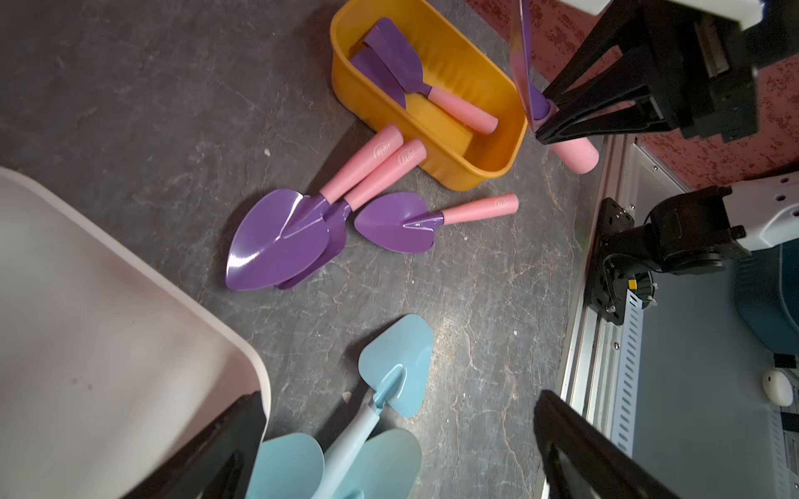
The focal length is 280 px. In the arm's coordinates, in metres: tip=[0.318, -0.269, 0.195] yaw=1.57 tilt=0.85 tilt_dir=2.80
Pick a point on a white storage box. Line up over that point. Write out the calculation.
White storage box: pixel (86, 345)
Going straight down, the gripper lands at: (325, 369)
Offset right in the image ≈ -0.172 m
Offset up in the image ≈ 0.019 m
Image right, in the arm's axes = (cos(yaw), sin(yaw)) = (cos(1.57), sin(1.57)) = (0.001, 1.000)
Image up, in the arm's axes = (-sin(yaw), cos(yaw)) = (-1.000, 0.001)
Move = offset right × image right + offset up × image up = -0.172 × (0.001, 1.000) + 0.019 × (-1.000, 0.001) = (-0.019, -0.172) m
Target = tip + move = (0.318, -0.269) + (-0.019, -0.172) = (0.299, -0.441) m
Distance to move = √((-0.019)² + (-0.172)²) = 0.173 m
Already lined up (within 0.02 m)? 0.173 ≥ 0.02, so no
